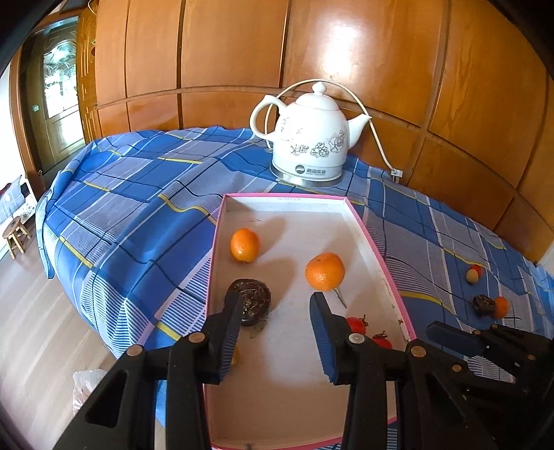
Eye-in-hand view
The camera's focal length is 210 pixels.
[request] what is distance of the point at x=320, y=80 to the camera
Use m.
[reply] 0.404
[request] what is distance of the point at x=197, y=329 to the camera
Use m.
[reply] 0.179
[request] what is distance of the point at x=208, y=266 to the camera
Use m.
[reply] 0.236
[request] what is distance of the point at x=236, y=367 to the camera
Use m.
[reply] 0.156
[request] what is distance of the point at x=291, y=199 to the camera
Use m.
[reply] 0.308
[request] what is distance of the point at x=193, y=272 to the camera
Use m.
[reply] 0.228
